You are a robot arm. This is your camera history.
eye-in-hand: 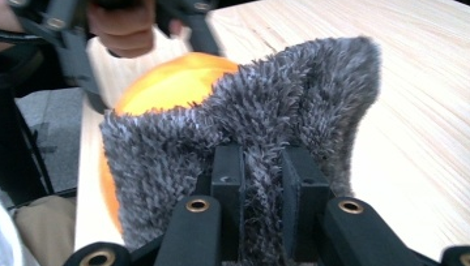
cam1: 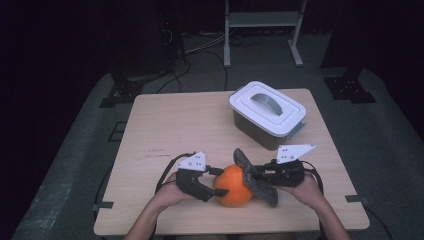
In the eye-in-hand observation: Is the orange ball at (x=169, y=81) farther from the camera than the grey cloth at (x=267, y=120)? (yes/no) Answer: yes
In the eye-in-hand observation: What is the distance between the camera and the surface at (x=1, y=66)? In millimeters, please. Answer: The camera is 332 millimetres from the surface at (x=1, y=66).
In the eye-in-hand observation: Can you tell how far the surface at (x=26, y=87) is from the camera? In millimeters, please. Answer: 1266 millimetres, roughly.
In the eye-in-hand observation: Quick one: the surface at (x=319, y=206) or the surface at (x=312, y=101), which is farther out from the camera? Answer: The surface at (x=312, y=101) is deeper.
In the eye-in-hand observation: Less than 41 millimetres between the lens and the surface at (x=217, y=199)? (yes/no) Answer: no
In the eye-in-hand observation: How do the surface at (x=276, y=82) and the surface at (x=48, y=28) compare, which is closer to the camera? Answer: The nearer one is the surface at (x=276, y=82).
